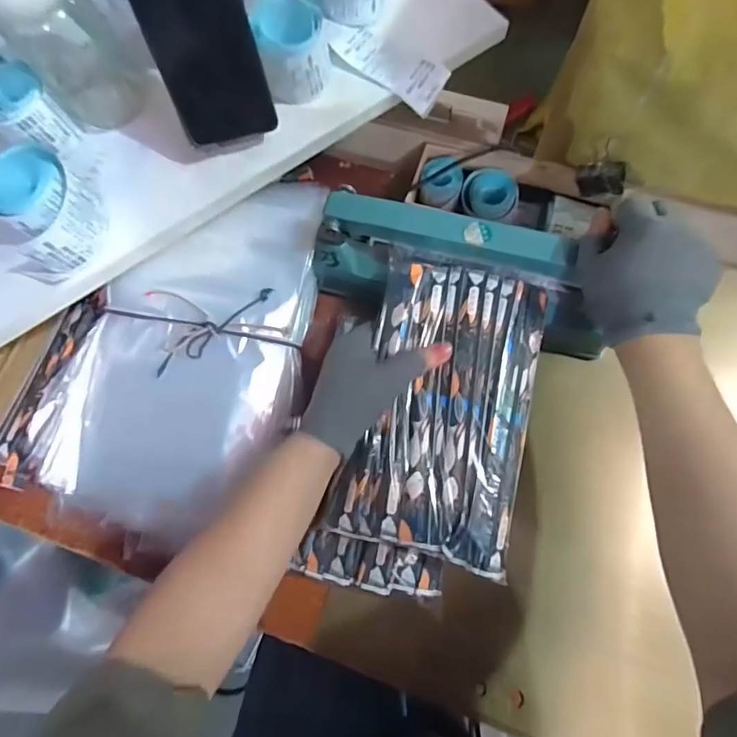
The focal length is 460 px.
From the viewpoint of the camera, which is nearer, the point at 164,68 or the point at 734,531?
the point at 734,531

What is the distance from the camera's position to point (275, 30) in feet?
1.364

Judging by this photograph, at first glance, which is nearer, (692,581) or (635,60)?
(692,581)

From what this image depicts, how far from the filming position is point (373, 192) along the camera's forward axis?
543 mm

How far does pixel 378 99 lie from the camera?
42.5 centimetres

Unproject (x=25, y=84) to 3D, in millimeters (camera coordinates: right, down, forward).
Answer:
(-295, -246, 405)

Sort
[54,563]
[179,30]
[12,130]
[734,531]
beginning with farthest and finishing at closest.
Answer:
[54,563] → [12,130] → [179,30] → [734,531]

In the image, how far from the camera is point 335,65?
1.417ft

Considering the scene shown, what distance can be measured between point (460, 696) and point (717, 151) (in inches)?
20.39

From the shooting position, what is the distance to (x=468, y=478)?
36.7cm

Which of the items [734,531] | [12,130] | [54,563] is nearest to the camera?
[734,531]

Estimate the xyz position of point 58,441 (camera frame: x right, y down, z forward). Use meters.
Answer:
(-0.272, 0.063, 0.428)

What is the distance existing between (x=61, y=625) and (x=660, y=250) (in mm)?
818

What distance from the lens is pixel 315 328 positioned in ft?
1.672

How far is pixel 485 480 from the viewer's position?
0.367 metres

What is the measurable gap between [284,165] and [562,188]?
28.0 cm

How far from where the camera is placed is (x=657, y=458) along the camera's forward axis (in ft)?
1.003

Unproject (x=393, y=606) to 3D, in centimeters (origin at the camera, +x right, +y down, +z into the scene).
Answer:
(2.6, 22.7, 45.5)

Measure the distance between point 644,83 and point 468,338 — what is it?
10.04 inches

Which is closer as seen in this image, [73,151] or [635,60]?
[635,60]

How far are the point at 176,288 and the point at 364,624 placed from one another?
1.209 ft

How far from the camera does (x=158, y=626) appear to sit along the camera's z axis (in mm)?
319

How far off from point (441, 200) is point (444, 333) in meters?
0.166
